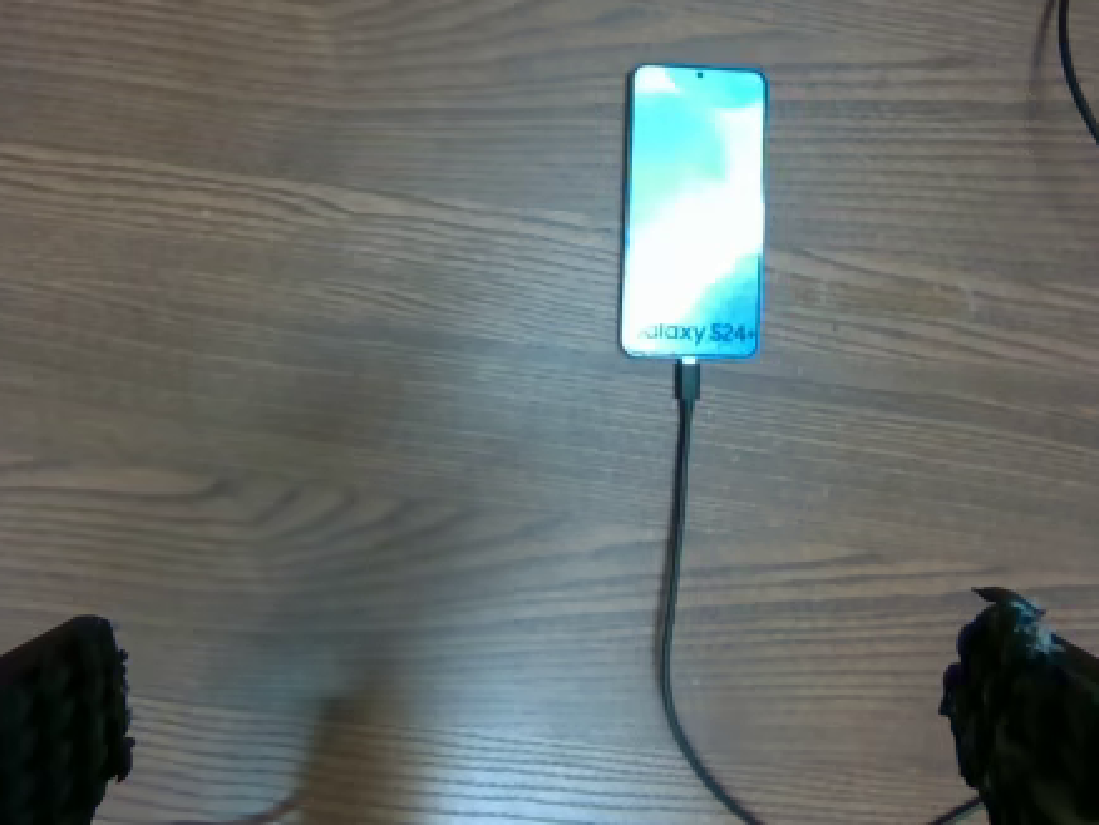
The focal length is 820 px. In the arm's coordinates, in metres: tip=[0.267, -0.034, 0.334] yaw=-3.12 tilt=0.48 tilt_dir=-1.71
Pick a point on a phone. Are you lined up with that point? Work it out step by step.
Phone: at (696, 106)
Going straight down, the gripper lands at: (457, 449)
Gap right in the image ≈ 0.125 m
Gap up in the image ≈ 0.186 m
Image right, in the arm's axes = (cos(yaw), sin(yaw)) = (cos(-3.12), sin(-3.12)) = (-1.000, -0.022)
Image up, in the arm's axes = (-sin(yaw), cos(yaw)) = (0.022, -1.000)
Move = gap right * image right + gap up * image up = 0.125 * (-1.000, -0.022) + 0.186 * (0.022, -1.000) = (-0.121, -0.189) m
Goal = tip + move = (0.267, -0.034) + (-0.121, -0.189) = (0.146, -0.223) m
Length of the move = sqrt((-0.121)^2 + (-0.189)^2) = 0.224 m
Lined up (within 0.02 m)? 0.224 >= 0.02, so no
